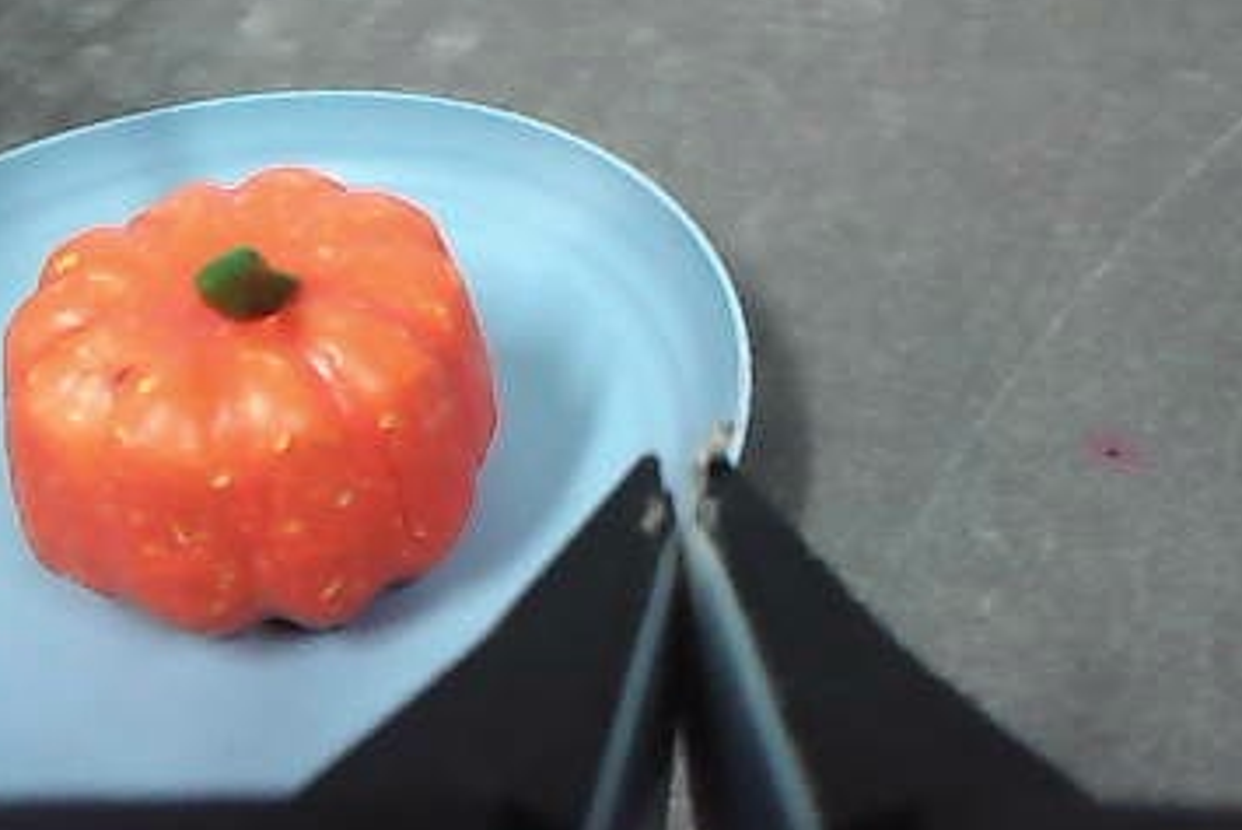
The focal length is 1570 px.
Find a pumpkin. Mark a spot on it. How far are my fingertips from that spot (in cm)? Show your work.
Where the fingertips would meet: pixel (680, 496), depth ≈ 13.4 cm
Pumpkin: pixel (246, 372), depth ≈ 24.0 cm
Ahead = object depth − fingertip depth = 24.0 − 13.4 = 10.6 cm
Right of the fingertips ≈ -6.6 cm
Down from the fingertips ≈ 0.2 cm
Total distance = √(ahead² + right² + down²) = √(10.6² + (-6.6)² + 0.2²) = 12.5 cm
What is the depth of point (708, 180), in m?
0.370
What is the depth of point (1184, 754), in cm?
24.2
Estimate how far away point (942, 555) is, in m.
0.275
